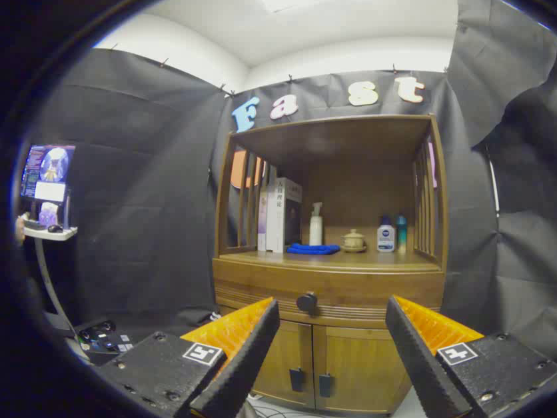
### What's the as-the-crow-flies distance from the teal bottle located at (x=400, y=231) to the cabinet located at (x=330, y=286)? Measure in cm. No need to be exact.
41

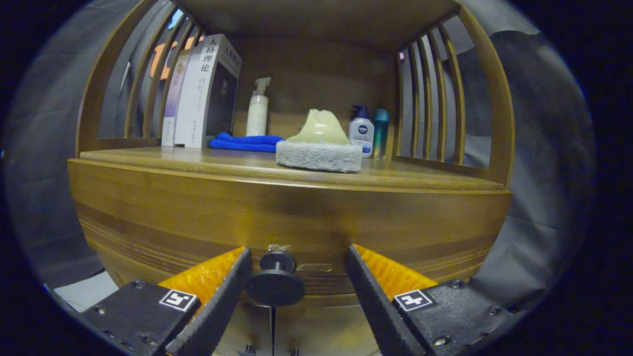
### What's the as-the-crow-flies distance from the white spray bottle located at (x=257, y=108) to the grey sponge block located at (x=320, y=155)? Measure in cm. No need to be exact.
33

